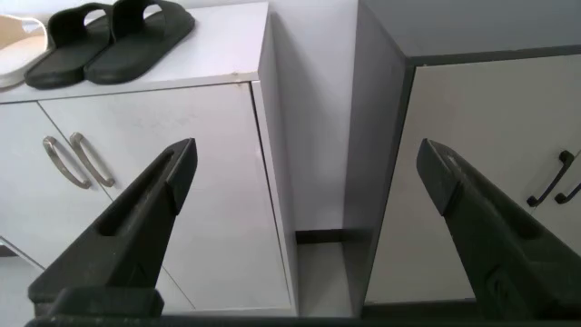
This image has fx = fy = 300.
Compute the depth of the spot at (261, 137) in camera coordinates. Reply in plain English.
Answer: Looks like 472 mm.
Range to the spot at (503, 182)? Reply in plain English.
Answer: Estimated at 518 mm.
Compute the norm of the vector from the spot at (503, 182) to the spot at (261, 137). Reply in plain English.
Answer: Straight line: 430 mm.
